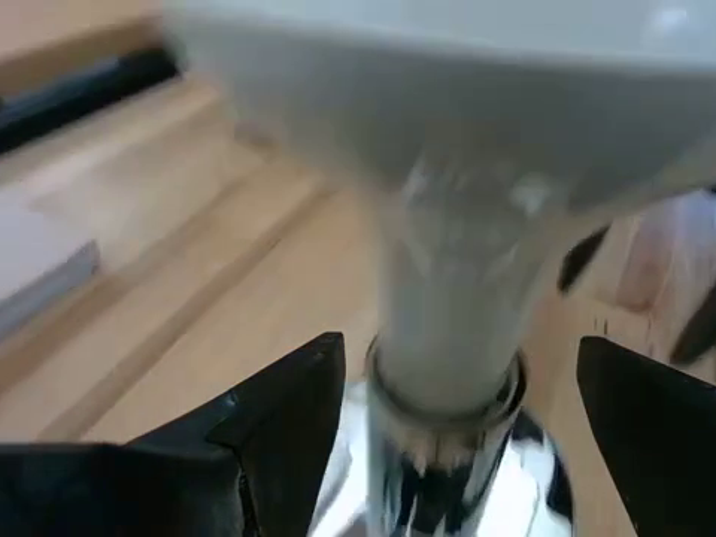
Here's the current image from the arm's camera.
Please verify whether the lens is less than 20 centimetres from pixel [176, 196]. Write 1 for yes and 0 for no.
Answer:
0
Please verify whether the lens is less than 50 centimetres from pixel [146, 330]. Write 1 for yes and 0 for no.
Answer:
1
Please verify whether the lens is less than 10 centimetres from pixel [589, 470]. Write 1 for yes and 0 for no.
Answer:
0
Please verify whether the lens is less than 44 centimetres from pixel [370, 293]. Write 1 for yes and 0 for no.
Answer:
1
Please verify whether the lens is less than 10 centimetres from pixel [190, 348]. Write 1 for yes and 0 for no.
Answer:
0
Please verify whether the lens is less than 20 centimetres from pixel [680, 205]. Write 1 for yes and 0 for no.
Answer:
0
